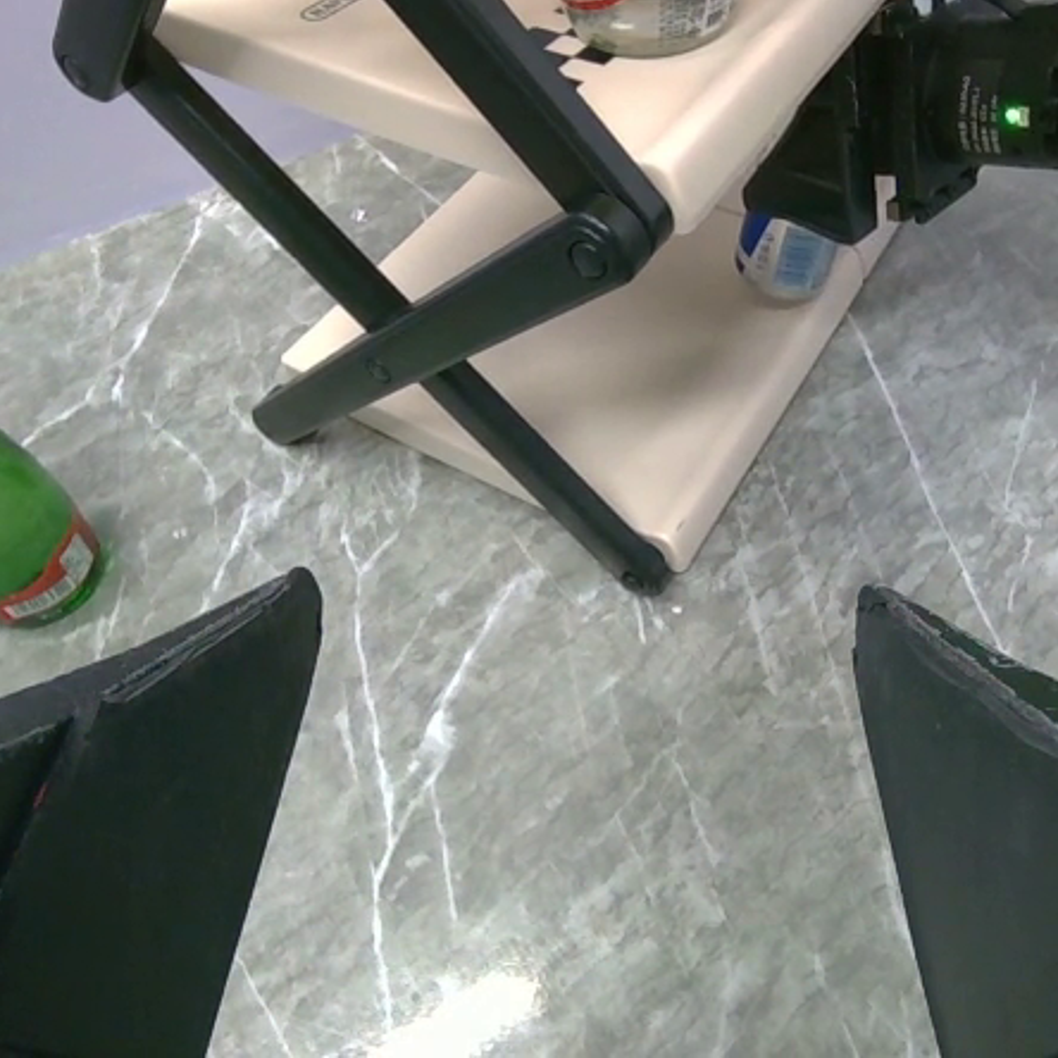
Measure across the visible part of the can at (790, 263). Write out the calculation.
Physical size ≈ 5.0 cm
Endpoints: (740, 247), (828, 276)
Size in pixels = √((828 − 740)² + (276 − 247)²) = 93 px
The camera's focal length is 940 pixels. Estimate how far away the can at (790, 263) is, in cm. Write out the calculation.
Depth = focal length × physical size ÷ size in pixels = 940 × 5.0 ÷ 93 = 50.5 cm
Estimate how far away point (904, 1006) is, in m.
0.343
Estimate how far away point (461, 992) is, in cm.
35.1
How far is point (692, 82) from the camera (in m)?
0.288
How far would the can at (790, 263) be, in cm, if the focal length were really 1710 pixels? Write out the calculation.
Depth = focal length × physical size ÷ size in pixels = 1710 × 5.0 ÷ 93 = 91.9 cm
